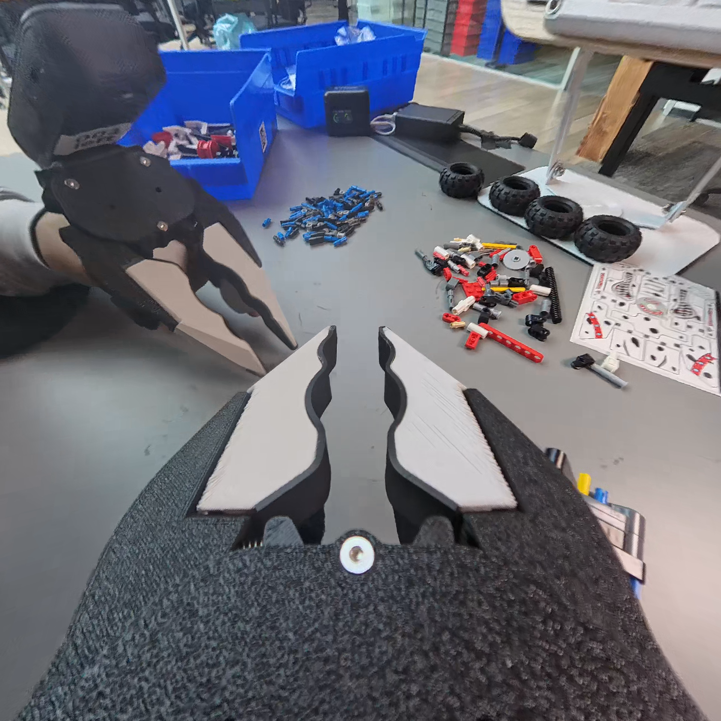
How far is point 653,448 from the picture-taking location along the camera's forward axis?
0.648ft

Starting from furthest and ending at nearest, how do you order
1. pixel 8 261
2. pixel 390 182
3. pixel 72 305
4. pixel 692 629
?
pixel 390 182 → pixel 72 305 → pixel 8 261 → pixel 692 629

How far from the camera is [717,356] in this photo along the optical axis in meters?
0.239

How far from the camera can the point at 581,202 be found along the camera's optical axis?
14.34 inches

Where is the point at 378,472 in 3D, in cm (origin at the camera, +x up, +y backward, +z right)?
(-7.1, -19.2, 1.2)

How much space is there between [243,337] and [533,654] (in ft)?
0.849

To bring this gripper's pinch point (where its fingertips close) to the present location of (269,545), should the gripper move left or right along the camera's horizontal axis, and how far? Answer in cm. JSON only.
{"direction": "left", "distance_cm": 1.7}

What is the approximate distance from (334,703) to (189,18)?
596.7 centimetres

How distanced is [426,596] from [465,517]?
0.064ft

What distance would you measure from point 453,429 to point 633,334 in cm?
27.1

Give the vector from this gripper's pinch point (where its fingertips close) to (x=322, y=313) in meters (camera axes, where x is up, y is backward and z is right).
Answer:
(0.028, -0.122, -0.034)

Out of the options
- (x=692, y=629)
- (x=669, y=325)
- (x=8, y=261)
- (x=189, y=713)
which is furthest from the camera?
(x=669, y=325)

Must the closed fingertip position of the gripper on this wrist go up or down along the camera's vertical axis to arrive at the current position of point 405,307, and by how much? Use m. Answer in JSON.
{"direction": "up", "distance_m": 0.034}

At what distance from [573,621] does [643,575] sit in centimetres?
13.1

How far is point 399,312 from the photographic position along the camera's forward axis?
10.81 inches

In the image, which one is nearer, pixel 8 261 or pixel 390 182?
pixel 8 261

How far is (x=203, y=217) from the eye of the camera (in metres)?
0.207

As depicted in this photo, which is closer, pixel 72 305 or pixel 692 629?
pixel 692 629

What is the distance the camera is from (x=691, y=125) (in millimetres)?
2417

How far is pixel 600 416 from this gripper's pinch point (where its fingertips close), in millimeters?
185

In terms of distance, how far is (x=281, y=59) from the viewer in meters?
0.610

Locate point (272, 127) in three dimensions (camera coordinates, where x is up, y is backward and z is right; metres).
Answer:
(0.395, -0.512, -0.148)

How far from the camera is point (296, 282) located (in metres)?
0.301

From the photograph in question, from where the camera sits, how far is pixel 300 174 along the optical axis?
44.3cm

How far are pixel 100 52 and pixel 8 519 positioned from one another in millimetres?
245

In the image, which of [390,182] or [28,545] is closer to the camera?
[28,545]

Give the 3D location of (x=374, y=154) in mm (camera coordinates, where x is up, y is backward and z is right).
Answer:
(326, -479, 23)
